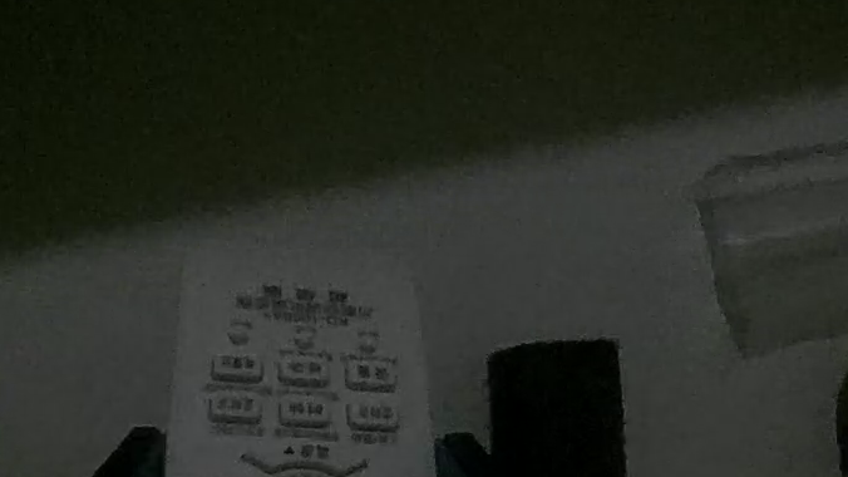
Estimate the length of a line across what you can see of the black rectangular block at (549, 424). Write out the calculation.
Actual size: about 2.9 cm
Opposite edges: (488, 428), (624, 421)
Size in the image = sqrt((624 - 488)^2 + (428 - 421)^2) = 136 px
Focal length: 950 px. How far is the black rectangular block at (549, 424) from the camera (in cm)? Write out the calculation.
Depth = focal length * actual size / size in the image = 950 * 2.9 / 136 = 20.3 cm
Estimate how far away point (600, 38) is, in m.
0.228
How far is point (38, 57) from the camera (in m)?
0.216
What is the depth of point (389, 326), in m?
0.164
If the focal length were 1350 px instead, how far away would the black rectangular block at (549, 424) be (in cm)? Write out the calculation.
Depth = focal length * actual size / size in the image = 1350 * 2.9 / 136 = 28.8 cm
